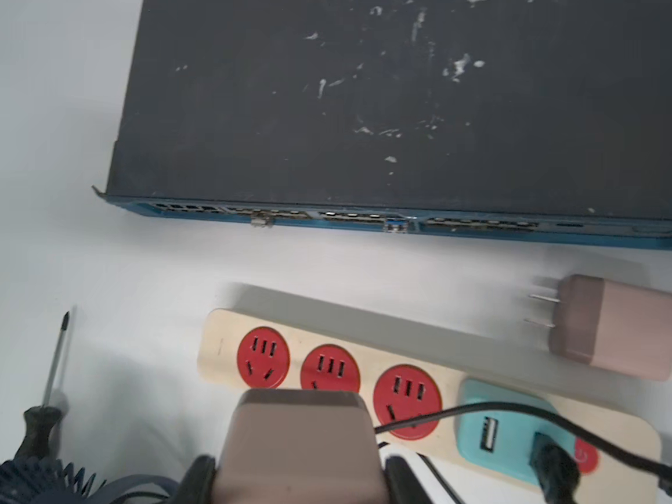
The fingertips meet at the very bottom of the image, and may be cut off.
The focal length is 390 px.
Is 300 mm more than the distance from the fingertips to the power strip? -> yes
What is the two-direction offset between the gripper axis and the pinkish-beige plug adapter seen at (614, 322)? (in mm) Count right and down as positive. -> (154, 26)
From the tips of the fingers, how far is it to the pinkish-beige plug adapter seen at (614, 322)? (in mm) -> 184
